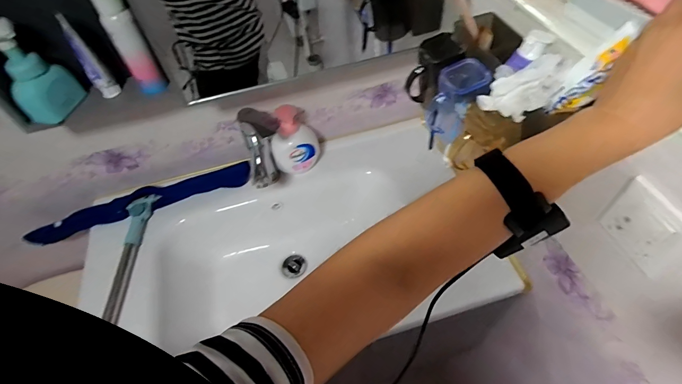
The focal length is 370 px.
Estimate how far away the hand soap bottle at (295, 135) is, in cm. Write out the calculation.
Endpoints: (294, 105), (294, 174)
Physical size ≈ 15.1 cm
Size in pixels = 174 − 105 = 69 px
Distance = focal length × physical size ÷ size in pixels = 370 × 15.1 ÷ 69 = 81.0 cm
